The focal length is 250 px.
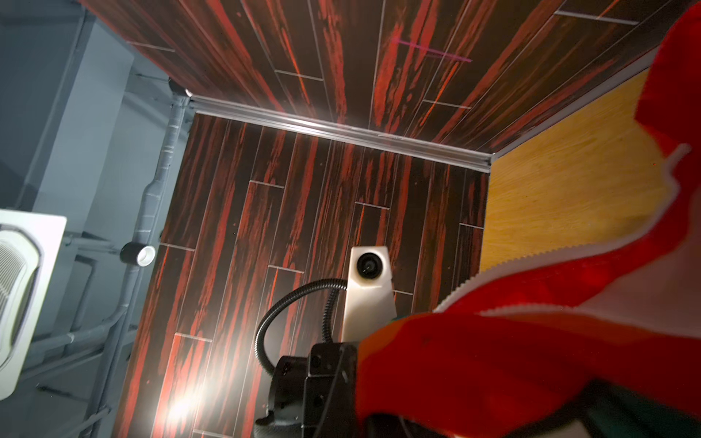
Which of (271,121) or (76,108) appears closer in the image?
(271,121)

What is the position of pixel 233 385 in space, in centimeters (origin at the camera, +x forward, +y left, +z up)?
(70.3, 35.8, -45.6)

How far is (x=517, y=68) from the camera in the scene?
0.419 meters

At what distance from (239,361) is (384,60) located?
2.679 ft

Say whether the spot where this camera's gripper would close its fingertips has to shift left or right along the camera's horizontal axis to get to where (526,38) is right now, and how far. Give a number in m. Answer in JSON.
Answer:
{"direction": "right", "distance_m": 0.251}

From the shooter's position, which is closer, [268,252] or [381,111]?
[381,111]

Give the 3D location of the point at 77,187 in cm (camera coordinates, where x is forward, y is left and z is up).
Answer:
(181.3, 207.4, 20.1)

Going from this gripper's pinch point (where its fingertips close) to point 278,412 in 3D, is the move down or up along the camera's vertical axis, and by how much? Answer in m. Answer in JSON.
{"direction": "down", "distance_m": 0.119}

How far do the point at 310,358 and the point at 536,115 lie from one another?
63.5 centimetres

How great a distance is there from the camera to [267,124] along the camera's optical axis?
80.2cm

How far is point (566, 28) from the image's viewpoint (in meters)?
0.339

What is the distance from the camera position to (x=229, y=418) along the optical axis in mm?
692

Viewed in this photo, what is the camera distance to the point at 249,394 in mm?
702

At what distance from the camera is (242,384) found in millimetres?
704

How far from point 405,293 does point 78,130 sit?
2541 millimetres

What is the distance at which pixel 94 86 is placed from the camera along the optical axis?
184.9 cm

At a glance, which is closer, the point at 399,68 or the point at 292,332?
the point at 399,68

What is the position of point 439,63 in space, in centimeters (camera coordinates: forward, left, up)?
(43.9, -14.7, 25.7)

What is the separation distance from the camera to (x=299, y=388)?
0.234 meters

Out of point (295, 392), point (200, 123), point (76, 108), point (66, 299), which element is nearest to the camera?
point (295, 392)

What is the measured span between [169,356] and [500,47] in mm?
1047

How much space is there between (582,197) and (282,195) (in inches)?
28.10

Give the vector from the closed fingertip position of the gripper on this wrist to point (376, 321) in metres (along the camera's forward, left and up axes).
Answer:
(0.109, -0.017, -0.031)

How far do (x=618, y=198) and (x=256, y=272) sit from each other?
0.806 metres

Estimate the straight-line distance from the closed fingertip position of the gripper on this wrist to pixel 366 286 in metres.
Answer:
0.107

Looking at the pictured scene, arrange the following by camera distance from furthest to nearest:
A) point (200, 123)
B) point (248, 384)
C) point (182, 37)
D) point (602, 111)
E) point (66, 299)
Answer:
1. point (66, 299)
2. point (200, 123)
3. point (248, 384)
4. point (182, 37)
5. point (602, 111)

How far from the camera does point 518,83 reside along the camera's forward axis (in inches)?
17.87
